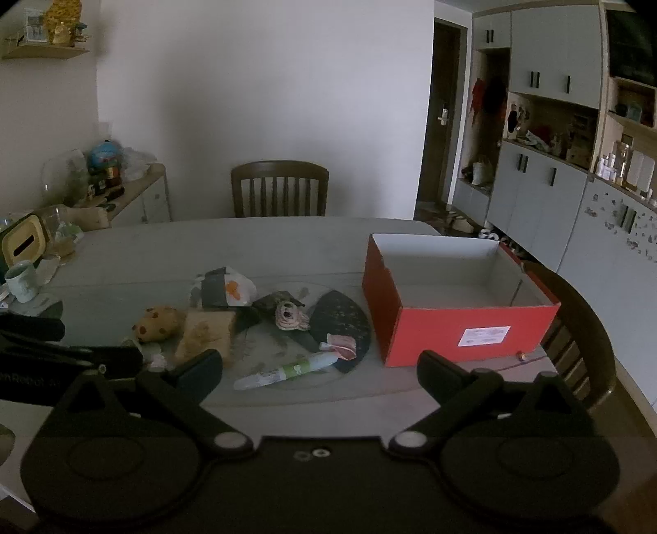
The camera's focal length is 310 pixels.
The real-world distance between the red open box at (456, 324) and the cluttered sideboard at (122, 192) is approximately 1183 mm.
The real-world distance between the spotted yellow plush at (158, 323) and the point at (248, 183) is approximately 1117 mm.
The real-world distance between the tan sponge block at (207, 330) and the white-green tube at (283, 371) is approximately 129 mm.
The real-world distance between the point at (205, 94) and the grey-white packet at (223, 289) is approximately 1131 mm.
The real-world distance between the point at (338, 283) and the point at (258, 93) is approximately 1066 mm.
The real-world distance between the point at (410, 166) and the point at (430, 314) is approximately 1306 mm.
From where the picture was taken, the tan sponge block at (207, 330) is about 413 mm away.
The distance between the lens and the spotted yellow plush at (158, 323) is 400 mm.
